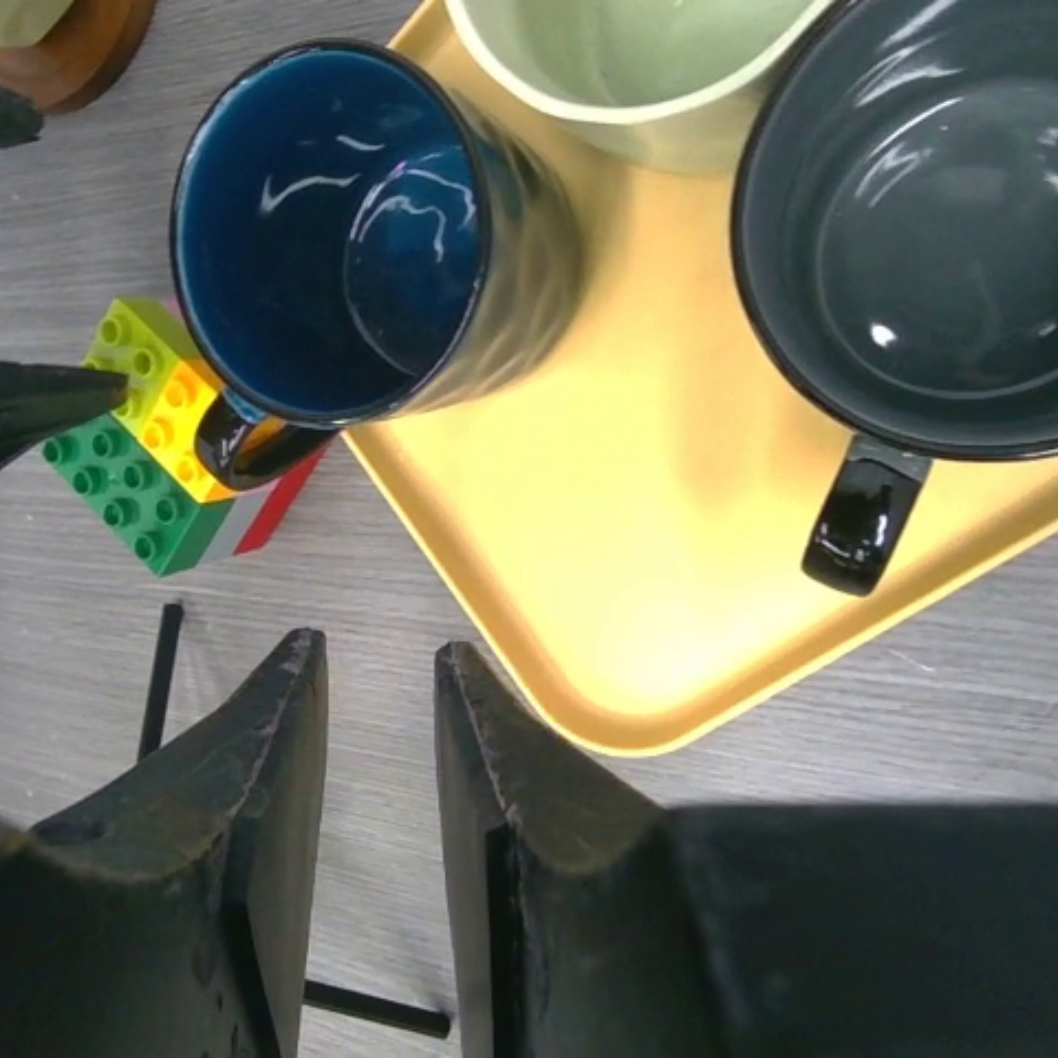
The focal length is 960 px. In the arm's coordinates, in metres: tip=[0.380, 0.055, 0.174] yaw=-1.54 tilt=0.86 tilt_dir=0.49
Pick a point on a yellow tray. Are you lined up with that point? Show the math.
Yellow tray: at (605, 494)
Spot straight below the gripper: (623, 542)
Error right in the picture ≈ -0.006 m
Error up in the picture ≈ 0.014 m
Picture right, in the arm's axes = (cos(yaw), sin(yaw)) = (cos(-1.54), sin(-1.54)) = (0.031, -1.000)
Picture up, in the arm's axes = (-sin(yaw), cos(yaw)) = (1.000, 0.031)
Move = error right · picture right + error up · picture up = -0.006 · (0.031, -1.000) + 0.014 · (1.000, 0.031) = (0.014, 0.006) m
Target = tip + move = (0.380, 0.055) + (0.014, 0.006) = (0.394, 0.061) m
Length of the move = √(0.014² + 0.006²) = 0.015 m
Lined up (within 0.02 m)? 0.015 < 0.02, so yes
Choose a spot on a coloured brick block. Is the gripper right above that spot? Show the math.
Coloured brick block: at (144, 342)
Spot straight below the gripper: (623, 542)
Error right in the picture ≈ -0.137 m
Error up in the picture ≈ 0.060 m
Picture right, in the arm's axes = (cos(yaw), sin(yaw)) = (cos(-1.54), sin(-1.54)) = (0.031, -1.000)
Picture up, in the arm's axes = (-sin(yaw), cos(yaw)) = (1.000, 0.031)
Move = error right · picture right + error up · picture up = -0.137 · (0.031, -1.000) + 0.060 · (1.000, 0.031) = (0.056, 0.139) m
Target = tip + move = (0.380, 0.055) + (0.056, 0.139) = (0.436, 0.194) m
Length of the move = √(0.056² + 0.139²) = 0.150 m
Lined up (within 0.02 m)? 0.150 ≥ 0.02, so no
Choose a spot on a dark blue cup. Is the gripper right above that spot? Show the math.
Dark blue cup: at (378, 252)
Spot straight below the gripper: (623, 542)
Error right in the picture ≈ -0.074 m
Error up in the picture ≈ 0.088 m
Picture right, in the arm's axes = (cos(yaw), sin(yaw)) = (cos(-1.54), sin(-1.54)) = (0.031, -1.000)
Picture up, in the arm's axes = (-sin(yaw), cos(yaw)) = (1.000, 0.031)
Move = error right · picture right + error up · picture up = -0.074 · (0.031, -1.000) + 0.088 · (1.000, 0.031) = (0.086, 0.077) m
Target = tip + move = (0.380, 0.055) + (0.086, 0.077) = (0.466, 0.132) m
Length of the move = √(0.086² + 0.077²) = 0.115 m
Lined up (within 0.02 m)? 0.115 ≥ 0.02, so no
